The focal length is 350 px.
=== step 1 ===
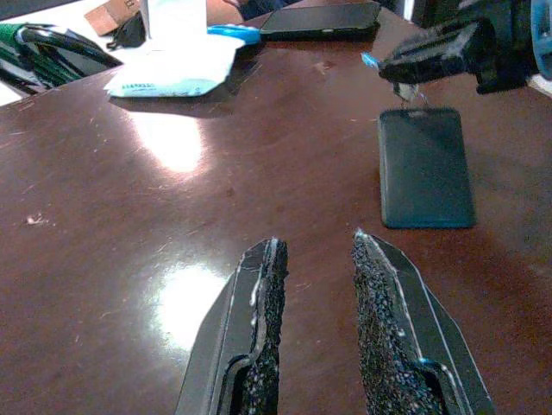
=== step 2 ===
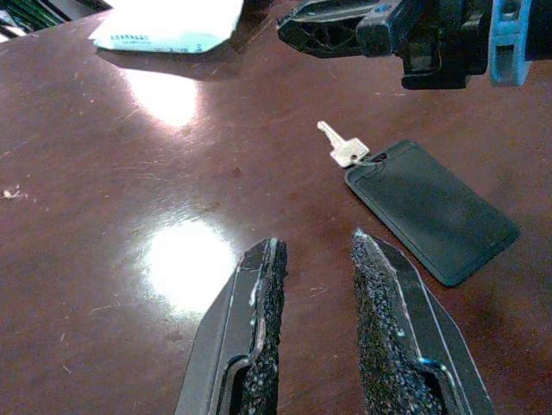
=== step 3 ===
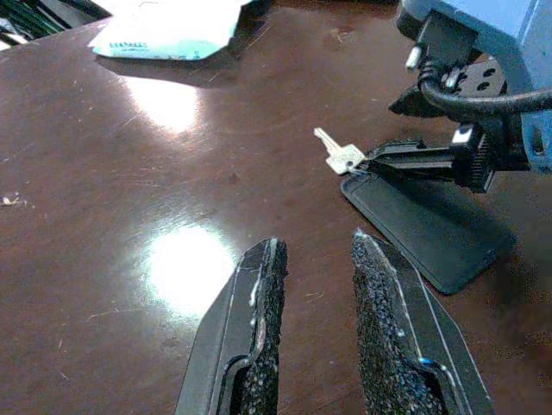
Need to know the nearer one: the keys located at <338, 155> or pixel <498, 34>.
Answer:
Pixel <498, 34>
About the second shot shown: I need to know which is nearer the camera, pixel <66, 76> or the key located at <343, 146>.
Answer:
The key located at <343, 146>
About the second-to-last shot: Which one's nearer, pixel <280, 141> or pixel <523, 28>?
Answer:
Pixel <523, 28>
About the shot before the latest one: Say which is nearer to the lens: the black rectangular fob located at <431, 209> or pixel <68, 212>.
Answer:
The black rectangular fob located at <431, 209>
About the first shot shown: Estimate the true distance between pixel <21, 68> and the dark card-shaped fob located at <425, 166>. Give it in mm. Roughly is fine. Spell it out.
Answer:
Seven hundred forty-four millimetres
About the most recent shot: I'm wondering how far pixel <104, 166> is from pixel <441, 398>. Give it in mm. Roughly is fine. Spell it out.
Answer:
Three hundred three millimetres
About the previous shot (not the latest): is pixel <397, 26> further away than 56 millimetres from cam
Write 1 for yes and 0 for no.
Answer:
1
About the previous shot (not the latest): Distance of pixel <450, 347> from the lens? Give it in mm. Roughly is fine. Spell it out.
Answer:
Sixty-eight millimetres
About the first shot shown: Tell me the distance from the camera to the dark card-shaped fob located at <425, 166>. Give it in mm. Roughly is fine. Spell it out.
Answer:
Two hundred sixty-six millimetres
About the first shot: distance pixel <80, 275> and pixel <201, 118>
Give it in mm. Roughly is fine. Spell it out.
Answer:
Two hundred three millimetres
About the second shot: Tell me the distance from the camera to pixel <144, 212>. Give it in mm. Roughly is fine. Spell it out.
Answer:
Two hundred sixty millimetres
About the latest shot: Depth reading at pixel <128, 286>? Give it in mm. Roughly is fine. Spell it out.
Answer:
Two hundred thirty-one millimetres
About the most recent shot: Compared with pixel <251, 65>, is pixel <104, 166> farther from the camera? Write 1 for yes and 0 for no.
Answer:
0
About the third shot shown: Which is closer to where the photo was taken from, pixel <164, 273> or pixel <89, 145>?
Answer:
Pixel <164, 273>
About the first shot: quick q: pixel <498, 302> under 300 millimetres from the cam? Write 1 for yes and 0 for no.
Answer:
1
